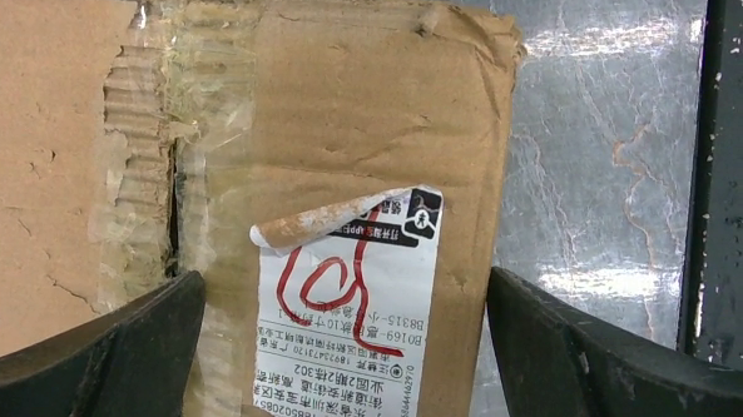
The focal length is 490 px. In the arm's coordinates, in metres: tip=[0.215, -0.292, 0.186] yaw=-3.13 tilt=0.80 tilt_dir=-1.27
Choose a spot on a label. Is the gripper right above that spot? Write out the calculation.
Label: pixel (346, 298)
Going straight down, the gripper lands at: (344, 280)
Offset right in the image ≈ 0.006 m
Offset up in the image ≈ -0.001 m
Image right, in the arm's axes = (cos(yaw), sin(yaw)) = (cos(-3.13), sin(-3.13)) = (-1.000, -0.012)
Image up, in the arm's axes = (-sin(yaw), cos(yaw)) = (0.012, -1.000)
Move = offset right × image right + offset up × image up = 0.006 × (-1.000, -0.012) + (-0.001) × (0.012, -1.000) = (-0.006, 0.001) m
Target = tip + move = (0.215, -0.292) + (-0.006, 0.001) = (0.209, -0.291) m
Distance to move = √((-0.006)² + 0.001²) = 0.006 m
Lined up (within 0.02 m)? 0.006 < 0.02, so yes
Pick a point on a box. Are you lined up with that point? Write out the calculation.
Box: pixel (321, 125)
Going straight down, the gripper lands at: (344, 280)
Offset right in the image ≈ 0.000 m
Offset up in the image ≈ 0.045 m
Image right, in the arm's axes = (cos(yaw), sin(yaw)) = (cos(-3.13), sin(-3.13)) = (-1.000, -0.012)
Image up, in the arm's axes = (-sin(yaw), cos(yaw)) = (0.012, -1.000)
Move = offset right × image right + offset up × image up = 0.000 × (-1.000, -0.012) + 0.045 × (0.012, -1.000) = (0.001, -0.045) m
Target = tip + move = (0.215, -0.292) + (0.001, -0.045) = (0.216, -0.337) m
Distance to move = √(0.001² + (-0.045)²) = 0.045 m
Lined up (within 0.02 m)? 0.045 ≥ 0.02, so no
